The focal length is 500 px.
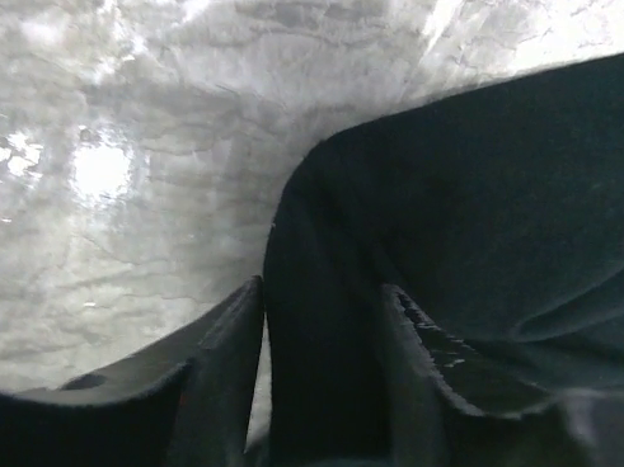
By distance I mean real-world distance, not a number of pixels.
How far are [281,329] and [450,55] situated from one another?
0.093 meters

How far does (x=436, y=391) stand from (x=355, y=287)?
0.080 m

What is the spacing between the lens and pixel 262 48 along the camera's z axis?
12.8 cm

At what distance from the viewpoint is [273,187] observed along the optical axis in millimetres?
148

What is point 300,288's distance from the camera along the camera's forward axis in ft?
0.480

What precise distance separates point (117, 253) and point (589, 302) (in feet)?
0.497

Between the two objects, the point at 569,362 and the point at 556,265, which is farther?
the point at 569,362

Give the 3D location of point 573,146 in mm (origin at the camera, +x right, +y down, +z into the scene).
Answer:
(81, -27, 148)

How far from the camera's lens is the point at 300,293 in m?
0.146

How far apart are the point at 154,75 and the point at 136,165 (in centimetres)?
2.5

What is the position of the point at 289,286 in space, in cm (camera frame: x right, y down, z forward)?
(-0.6, 1.5, 14.6)

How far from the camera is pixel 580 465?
0.030m

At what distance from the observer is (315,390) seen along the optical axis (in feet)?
0.485

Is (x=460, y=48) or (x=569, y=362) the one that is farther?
(x=569, y=362)

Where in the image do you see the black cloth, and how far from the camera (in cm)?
(324, 345), 14.8 cm

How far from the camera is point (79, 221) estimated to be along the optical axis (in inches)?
5.55

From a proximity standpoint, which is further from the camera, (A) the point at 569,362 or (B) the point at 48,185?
(A) the point at 569,362

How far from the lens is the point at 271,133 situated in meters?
0.140
